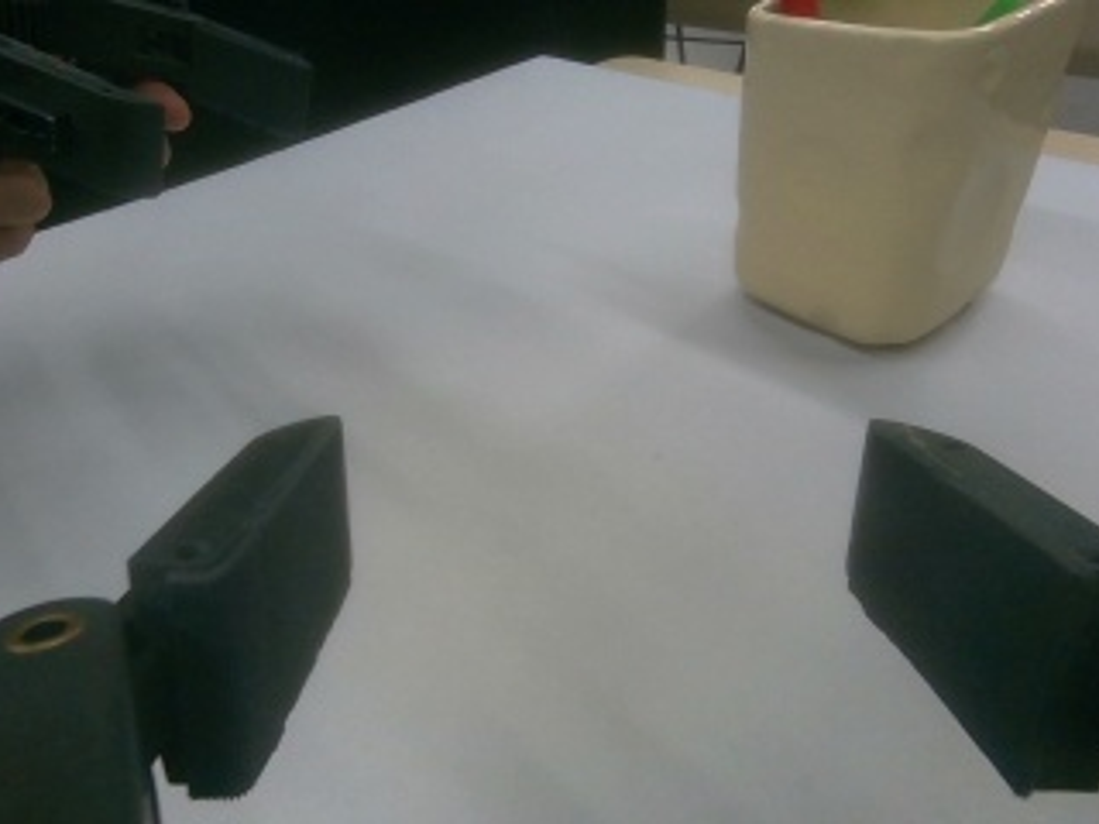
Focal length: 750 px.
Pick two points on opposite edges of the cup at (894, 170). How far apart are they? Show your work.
Real size ≈ 9.5 cm
Edges: (738, 165), (1027, 175)
Size in the image = √((1027 − 738)² + (175 − 165)²) = 289 px
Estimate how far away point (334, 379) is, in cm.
30.5
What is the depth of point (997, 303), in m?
0.295
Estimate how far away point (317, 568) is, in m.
0.088
